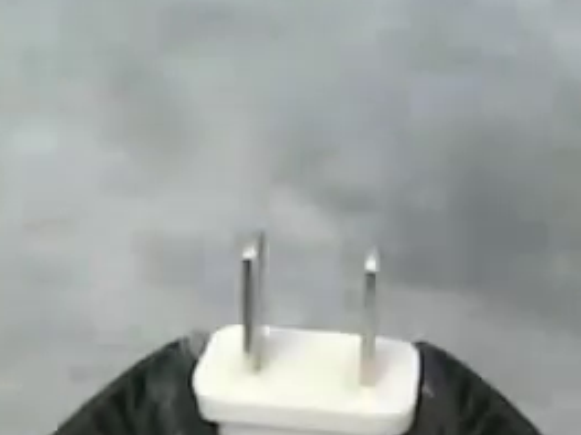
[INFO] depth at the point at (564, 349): 0.164 m.
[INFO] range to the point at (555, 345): 0.164 m.
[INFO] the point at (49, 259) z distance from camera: 0.161 m.
